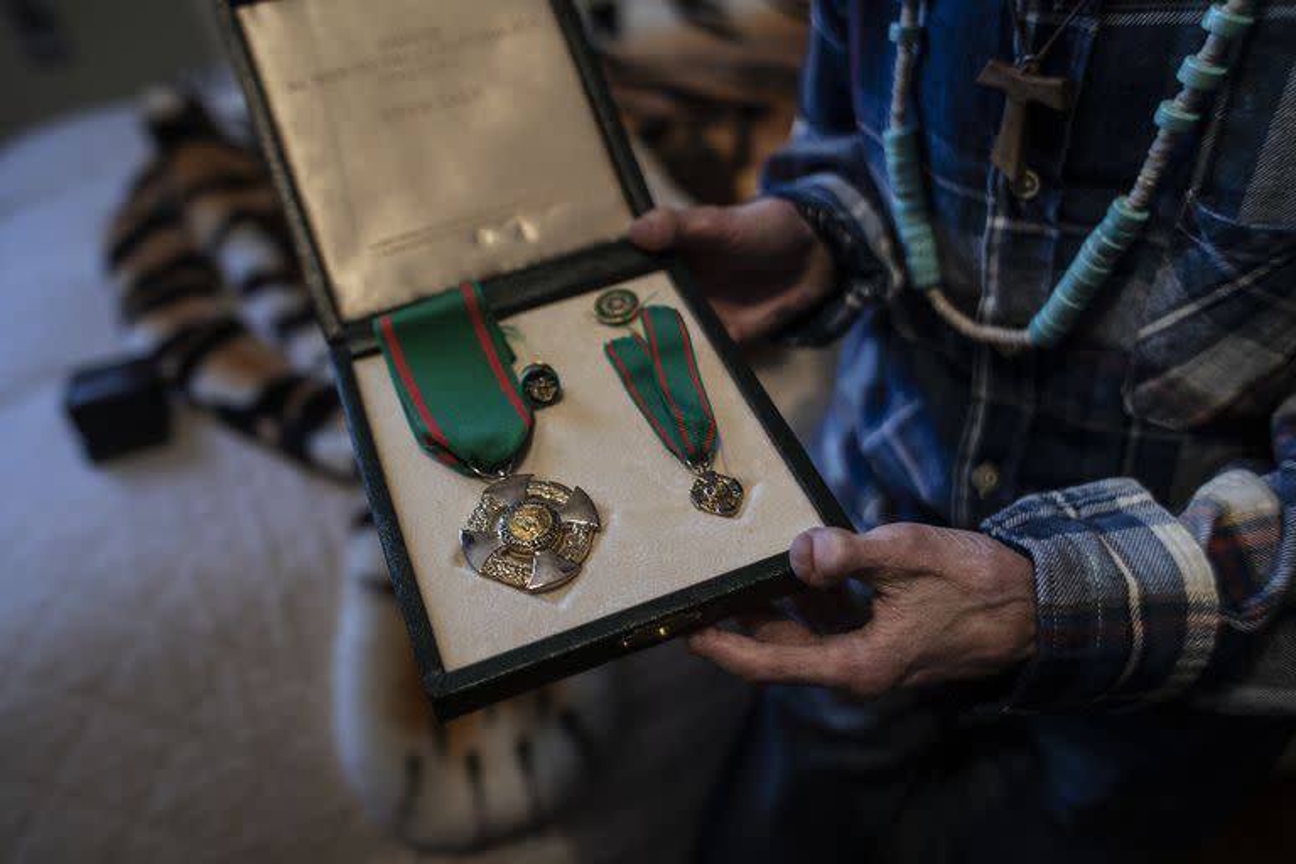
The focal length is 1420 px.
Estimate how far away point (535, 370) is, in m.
0.52
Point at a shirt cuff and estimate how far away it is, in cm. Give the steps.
Location: (1109, 598)
Endpoints: (1077, 486), (1141, 702)
Size in the image = √((1141 - 1077)² + (702 - 486)²) = 225 px
Real size ≈ 7.4 cm
Distance = focal length · real size / size in the image = 1420 · 7.4 / 225 = 46.7 cm
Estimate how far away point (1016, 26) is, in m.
0.47
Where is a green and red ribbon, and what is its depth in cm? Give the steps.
Location: (456, 380)
Endpoints: (421, 302), (498, 471)
Size in the image = √((498 - 421)² + (471 - 302)²) = 186 px
Real size ≈ 6.8 cm
Distance = focal length · real size / size in the image = 1420 · 6.8 / 186 = 51.9 cm
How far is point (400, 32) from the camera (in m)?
0.56
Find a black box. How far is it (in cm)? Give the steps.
Location: (118, 407)
Endpoints: (66, 410), (169, 404)
Size in the image = √((169 - 66)² + (410 - 404)²) = 103 px
Real size ≈ 5.7 cm
Distance = focal length · real size / size in the image = 1420 · 5.7 / 103 = 78.6 cm
